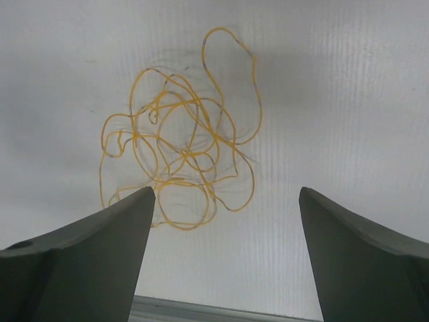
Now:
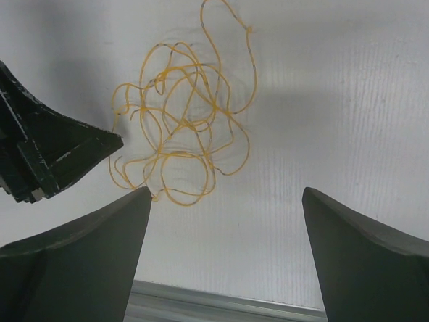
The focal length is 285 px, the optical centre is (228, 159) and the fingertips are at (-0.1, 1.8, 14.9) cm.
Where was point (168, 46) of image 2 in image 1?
[162, 74]
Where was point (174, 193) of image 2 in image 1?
[172, 218]
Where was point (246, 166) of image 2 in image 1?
[249, 197]
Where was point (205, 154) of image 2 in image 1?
[206, 183]
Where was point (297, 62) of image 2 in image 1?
[306, 93]
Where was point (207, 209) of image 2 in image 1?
[208, 234]
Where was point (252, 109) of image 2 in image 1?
[256, 141]
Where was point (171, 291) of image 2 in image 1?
[172, 303]
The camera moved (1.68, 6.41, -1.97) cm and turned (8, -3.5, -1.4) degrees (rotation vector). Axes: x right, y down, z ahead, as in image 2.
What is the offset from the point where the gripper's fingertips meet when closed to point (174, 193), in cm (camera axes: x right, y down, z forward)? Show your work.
In image 1: (172, 218)
Lens distortion: small
With the camera's turn undone = (172, 218) rotated by (-8, 3.5, 1.4) degrees = (186, 259)
Disparity in y = 259 - 193 = 66 px
Pixels from centre = 259 - 159 = 100 px
Depth = (focal length * move down - pixels from centre * move ahead) / disparity = (285 * 6.41 - 100 * (-1.97)) / 66 = (1826.85 - (-197)) / 66 = 2023.85 / 66 = 30.7 cm
Right of the camera = (x - centre x) * depth / focal length = (174 - 228) * 30.7 / 285 = -5.8 cm
Down from the camera = (y - centre y) * depth / focal length = (193 - 159) * 30.7 / 285 = 3.7 cm
Offset = (right, down, depth) - fingertips = (-5.8, 3.7, 30.7) - (-0.1, 1.8, 14.9) = (-5.7, 1.9, 15.8) cm
Between the fingers? no
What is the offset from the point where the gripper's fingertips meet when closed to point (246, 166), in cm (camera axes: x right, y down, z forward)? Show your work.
In image 1: (249, 197)
Lens distortion: small
With the camera's turn undone = (249, 197) rotated by (-8, 3.5, 1.4) degrees = (266, 240)
Disparity in y = 240 - 166 = 74 px
Pixels from centre = 240 - 159 = 81 px
Depth = (focal length * move down - pixels from centre * move ahead) / disparity = (285 * 6.41 - 81 * (-1.97)) / 74 = (1826.85 - (-159.57)) / 74 = 1986.42 / 74 = 26.8 cm
Right of the camera = (x - centre x) * depth / focal length = (246 - 228) * 26.8 / 285 = 1.7 cm
Down from the camera = (y - centre y) * depth / focal length = (166 - 159) * 26.8 / 285 = 0.7 cm
Offset = (right, down, depth) - fingertips = (1.7, 0.7, 26.8) - (-0.1, 1.8, 14.9) = (1.8, -1.1, 11.9) cm
Between the fingers? no
